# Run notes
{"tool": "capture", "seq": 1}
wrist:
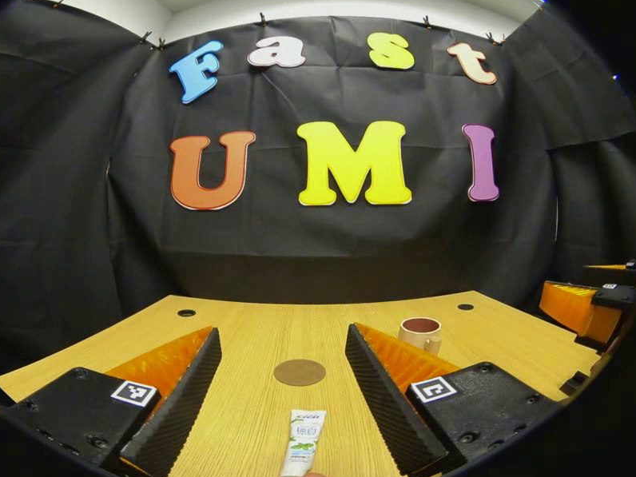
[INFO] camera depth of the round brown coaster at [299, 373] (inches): 15.6
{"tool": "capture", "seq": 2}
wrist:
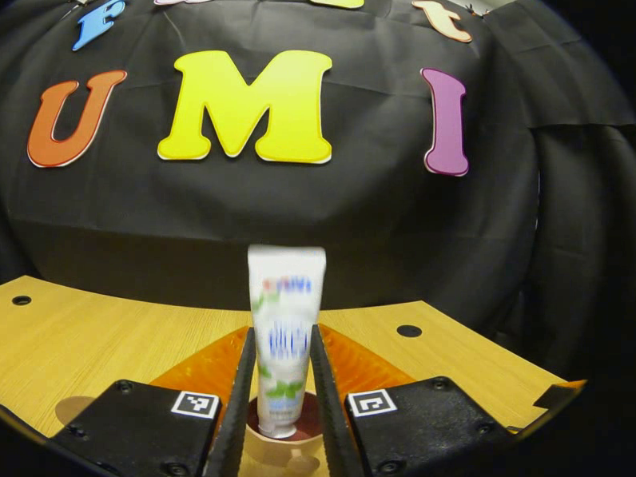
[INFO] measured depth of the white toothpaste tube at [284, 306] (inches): 5.0
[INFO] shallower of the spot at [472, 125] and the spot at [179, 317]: spot at [179, 317]
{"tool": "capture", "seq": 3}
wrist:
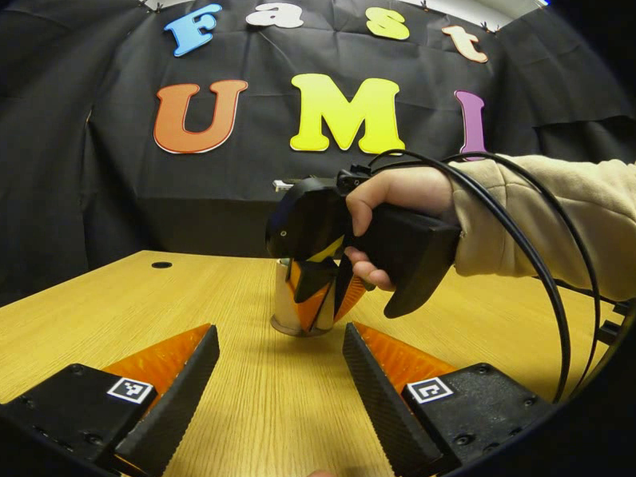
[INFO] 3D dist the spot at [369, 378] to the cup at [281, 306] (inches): 8.6
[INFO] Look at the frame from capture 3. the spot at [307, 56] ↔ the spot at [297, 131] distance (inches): 12.6
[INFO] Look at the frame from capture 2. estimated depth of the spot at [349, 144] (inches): 18.6
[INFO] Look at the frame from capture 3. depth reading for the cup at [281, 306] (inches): 12.1
